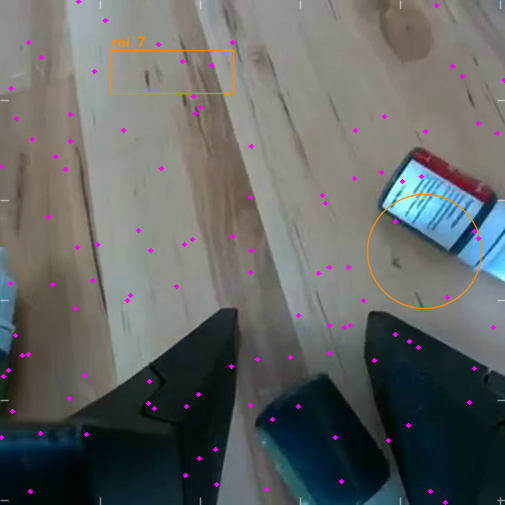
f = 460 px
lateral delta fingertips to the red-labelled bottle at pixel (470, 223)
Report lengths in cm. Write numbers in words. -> three centimetres right
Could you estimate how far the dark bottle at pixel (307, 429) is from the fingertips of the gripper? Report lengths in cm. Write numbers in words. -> three centimetres
